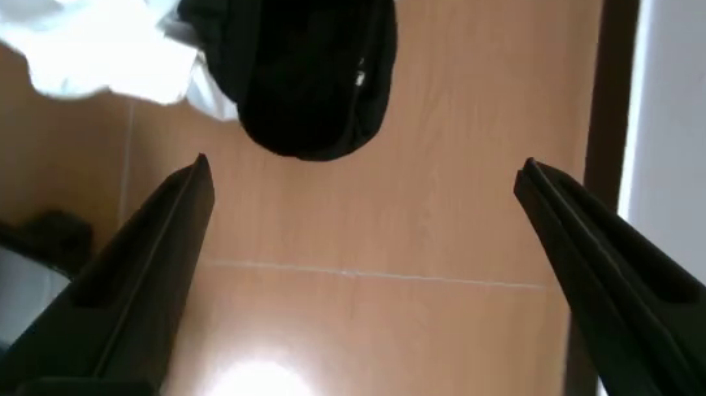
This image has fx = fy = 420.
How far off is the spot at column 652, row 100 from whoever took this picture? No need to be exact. 68cm
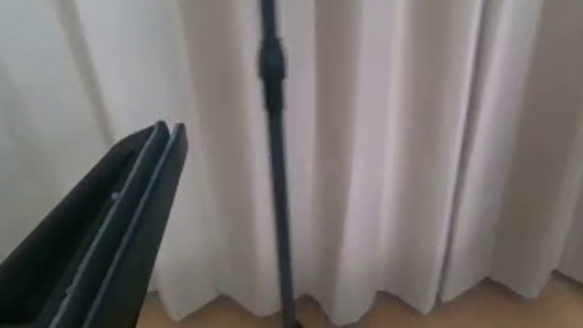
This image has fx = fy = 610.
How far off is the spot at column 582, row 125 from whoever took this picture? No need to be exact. 109cm
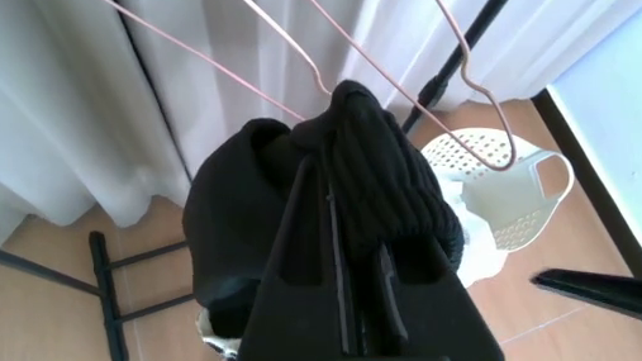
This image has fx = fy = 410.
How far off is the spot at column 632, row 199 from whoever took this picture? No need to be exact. 146cm
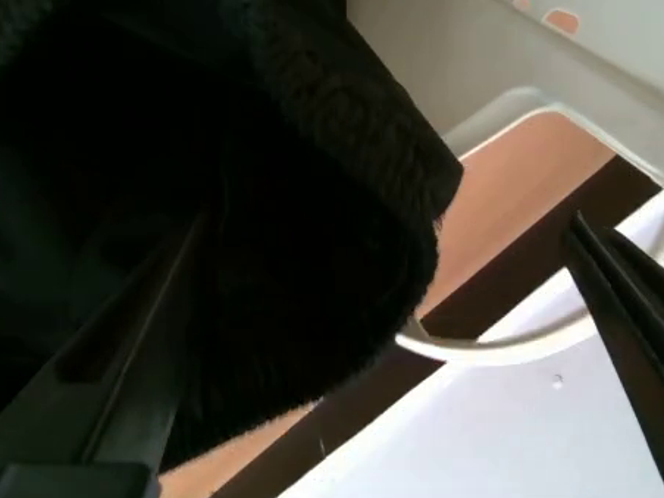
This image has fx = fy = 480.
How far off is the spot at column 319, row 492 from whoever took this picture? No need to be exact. 73cm
